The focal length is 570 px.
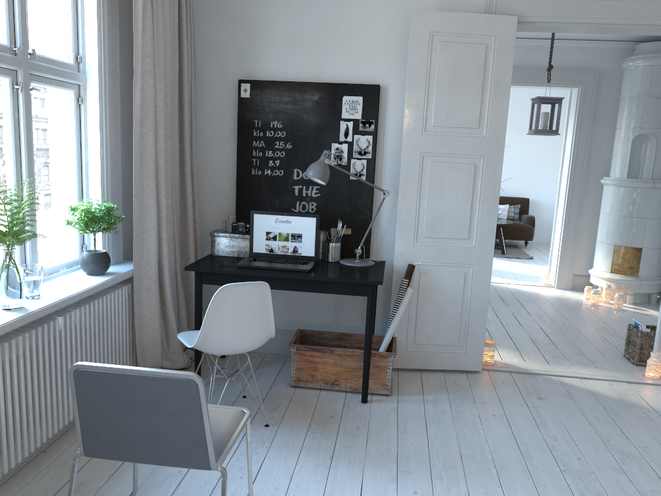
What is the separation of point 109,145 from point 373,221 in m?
1.65

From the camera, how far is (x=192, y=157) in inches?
152

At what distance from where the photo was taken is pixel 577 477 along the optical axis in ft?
8.91

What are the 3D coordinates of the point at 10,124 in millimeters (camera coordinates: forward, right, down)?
(2582, -1446, -605)

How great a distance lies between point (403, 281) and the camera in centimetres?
369

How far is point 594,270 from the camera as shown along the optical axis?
6464mm

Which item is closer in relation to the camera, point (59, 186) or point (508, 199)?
point (59, 186)

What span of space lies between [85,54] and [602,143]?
5618 mm

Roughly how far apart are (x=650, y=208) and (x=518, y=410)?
145 inches

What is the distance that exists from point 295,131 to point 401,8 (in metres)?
1.04

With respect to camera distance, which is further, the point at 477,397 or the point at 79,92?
the point at 477,397

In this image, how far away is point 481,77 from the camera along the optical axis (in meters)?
3.61

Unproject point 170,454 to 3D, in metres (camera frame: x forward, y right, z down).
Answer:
(1.82, -0.51, 0.62)

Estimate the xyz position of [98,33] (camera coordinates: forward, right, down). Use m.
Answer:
(3.06, -1.24, -1.20)

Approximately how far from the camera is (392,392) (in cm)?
359

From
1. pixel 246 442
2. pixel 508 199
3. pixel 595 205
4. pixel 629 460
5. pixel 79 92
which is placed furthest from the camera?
pixel 508 199

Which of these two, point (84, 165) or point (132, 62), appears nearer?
point (84, 165)

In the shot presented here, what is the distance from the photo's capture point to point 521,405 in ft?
11.4

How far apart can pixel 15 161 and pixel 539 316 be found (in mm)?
4662

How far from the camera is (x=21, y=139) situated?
264 centimetres

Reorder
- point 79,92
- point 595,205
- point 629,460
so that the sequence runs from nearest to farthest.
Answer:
point 629,460 < point 79,92 < point 595,205

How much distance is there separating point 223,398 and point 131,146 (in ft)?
5.36

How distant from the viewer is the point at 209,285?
164 inches
